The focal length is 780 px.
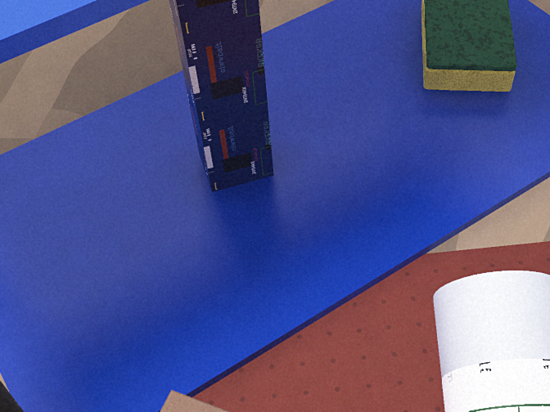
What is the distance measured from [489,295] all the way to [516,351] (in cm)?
2.7

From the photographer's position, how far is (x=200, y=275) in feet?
1.695

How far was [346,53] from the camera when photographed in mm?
644

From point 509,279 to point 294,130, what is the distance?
28.0cm

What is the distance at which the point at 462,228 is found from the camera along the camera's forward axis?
535mm

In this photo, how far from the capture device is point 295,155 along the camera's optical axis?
0.577 m

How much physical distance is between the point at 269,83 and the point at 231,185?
11.0cm

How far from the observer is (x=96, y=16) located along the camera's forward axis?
0.253m

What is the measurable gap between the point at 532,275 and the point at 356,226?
7.80 inches

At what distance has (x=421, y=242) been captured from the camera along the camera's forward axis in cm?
52.3

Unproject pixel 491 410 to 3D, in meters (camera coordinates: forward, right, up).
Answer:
(0.323, 0.090, -0.086)

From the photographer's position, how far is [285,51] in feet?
2.129

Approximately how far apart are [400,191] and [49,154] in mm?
264

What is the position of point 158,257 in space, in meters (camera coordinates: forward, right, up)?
(0.527, -0.079, -0.035)

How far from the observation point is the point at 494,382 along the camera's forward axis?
0.327 meters

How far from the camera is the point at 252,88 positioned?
494mm

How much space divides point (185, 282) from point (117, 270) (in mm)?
48

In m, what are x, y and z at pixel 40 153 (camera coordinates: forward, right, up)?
(0.593, -0.178, 0.040)
